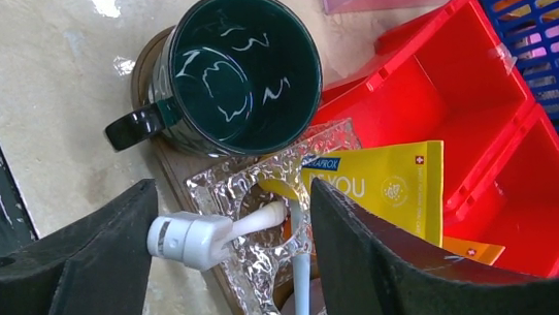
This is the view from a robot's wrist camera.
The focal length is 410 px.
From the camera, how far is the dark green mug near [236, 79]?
11.3 inches

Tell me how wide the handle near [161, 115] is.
0.6 inches

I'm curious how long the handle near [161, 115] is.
1.5 inches

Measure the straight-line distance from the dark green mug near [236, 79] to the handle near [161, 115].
3.8 inches

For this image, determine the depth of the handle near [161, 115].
8.0 inches

